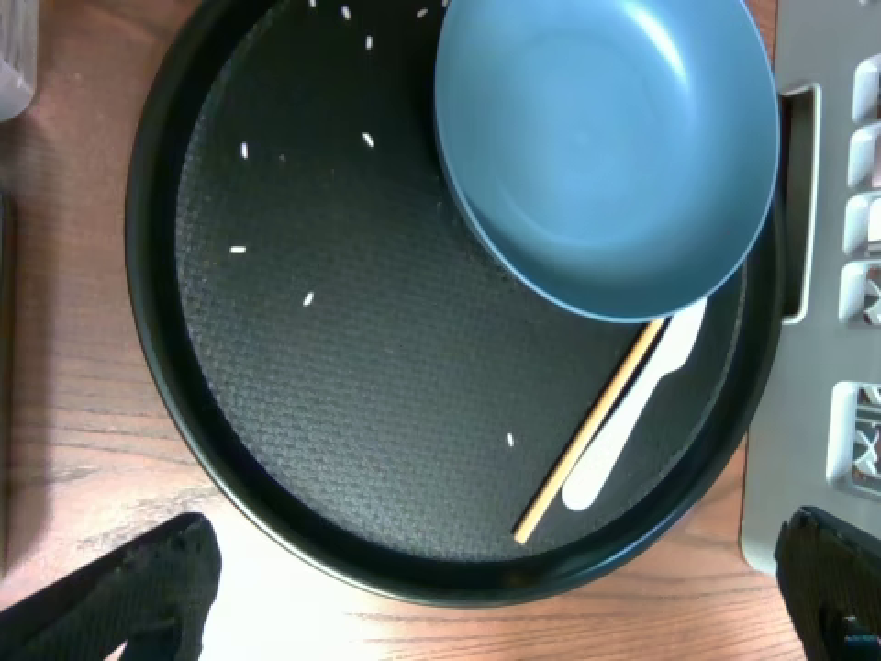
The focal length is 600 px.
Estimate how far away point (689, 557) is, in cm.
38.5
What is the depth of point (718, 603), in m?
0.40
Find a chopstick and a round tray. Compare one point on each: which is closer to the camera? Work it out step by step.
Chopstick: pixel (562, 469), depth ≈ 33.1 cm
Round tray: pixel (379, 382), depth ≈ 29.1 cm
Depths: 29.1 < 33.1
Closer: round tray
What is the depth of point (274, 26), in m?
0.26
